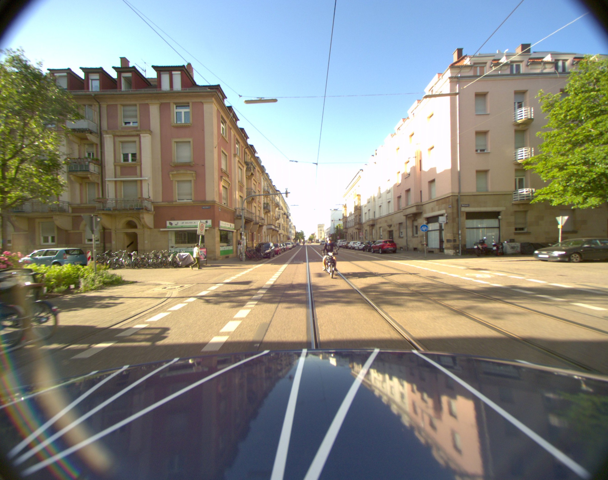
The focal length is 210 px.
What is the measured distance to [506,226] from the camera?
17819 millimetres

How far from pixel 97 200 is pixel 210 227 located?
866cm

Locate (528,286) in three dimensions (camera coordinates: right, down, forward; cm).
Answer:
(744, 145, 713)

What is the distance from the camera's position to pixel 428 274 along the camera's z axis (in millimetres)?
9708

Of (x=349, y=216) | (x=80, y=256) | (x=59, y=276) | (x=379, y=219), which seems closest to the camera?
(x=59, y=276)

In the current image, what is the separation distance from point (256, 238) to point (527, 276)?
95.0 ft

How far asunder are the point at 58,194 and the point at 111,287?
3.78m

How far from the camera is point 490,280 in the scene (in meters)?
8.01

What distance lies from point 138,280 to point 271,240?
34.2 m

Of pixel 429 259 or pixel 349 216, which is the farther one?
pixel 349 216

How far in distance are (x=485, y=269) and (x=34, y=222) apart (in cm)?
3265

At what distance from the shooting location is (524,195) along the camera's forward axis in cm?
1722

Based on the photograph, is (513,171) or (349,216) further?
(349,216)

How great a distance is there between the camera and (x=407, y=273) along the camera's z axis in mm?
10112

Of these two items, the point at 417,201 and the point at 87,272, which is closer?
the point at 87,272

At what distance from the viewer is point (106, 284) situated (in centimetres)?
859

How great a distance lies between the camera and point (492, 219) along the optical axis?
18.1 metres

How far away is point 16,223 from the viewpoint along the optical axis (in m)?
17.2

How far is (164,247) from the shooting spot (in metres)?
18.1

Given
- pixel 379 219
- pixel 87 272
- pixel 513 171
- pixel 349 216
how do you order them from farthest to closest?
1. pixel 349 216
2. pixel 379 219
3. pixel 513 171
4. pixel 87 272

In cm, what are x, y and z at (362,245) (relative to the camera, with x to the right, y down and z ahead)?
(934, 43, 3453)

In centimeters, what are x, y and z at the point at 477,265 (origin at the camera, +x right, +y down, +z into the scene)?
(1002, 134, 1240)

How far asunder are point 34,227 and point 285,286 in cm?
2430
